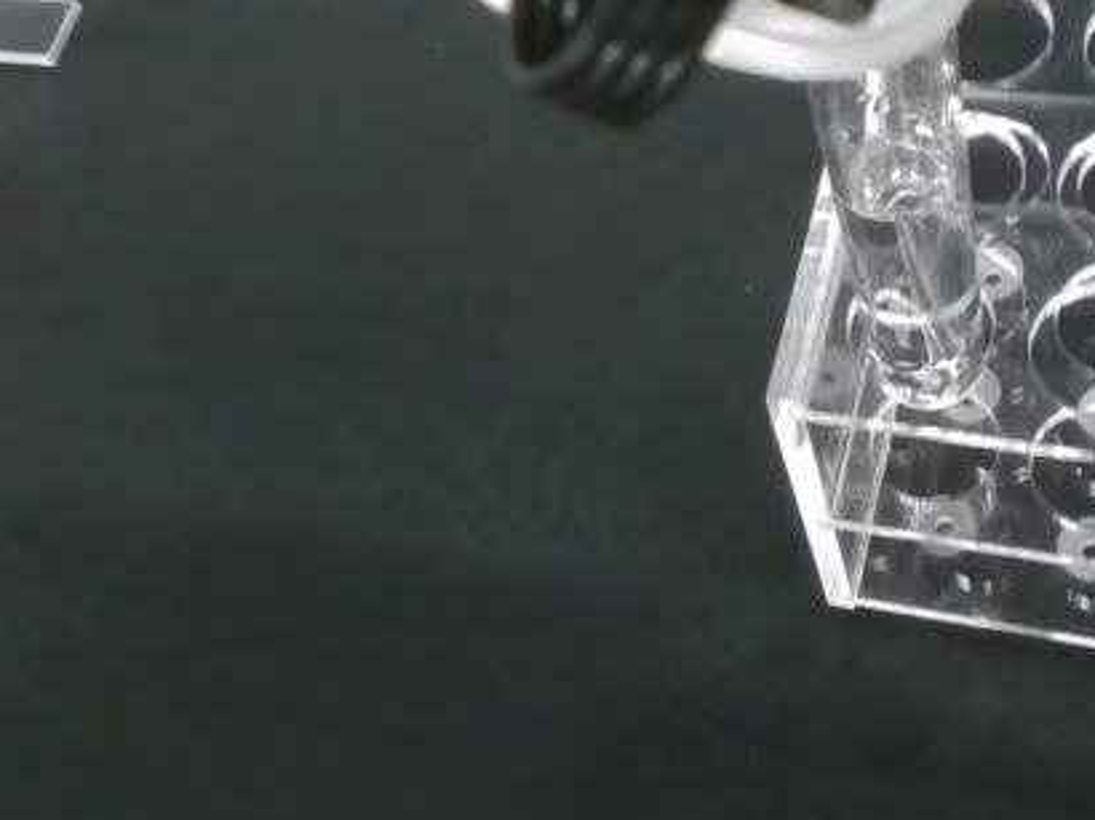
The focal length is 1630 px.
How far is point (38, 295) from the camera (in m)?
0.34
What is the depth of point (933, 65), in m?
0.18
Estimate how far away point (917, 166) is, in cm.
19.7
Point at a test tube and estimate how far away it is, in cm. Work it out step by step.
Pixel: (912, 241)
Edge pixels: (845, 231), (970, 215)
Apparent span = √((970 - 845)² + (231 - 215)²) = 126 px
Physical span ≈ 1.7 cm
Depth = focal length · physical span / apparent span = 1630 · 1.7 / 126 = 22.0 cm
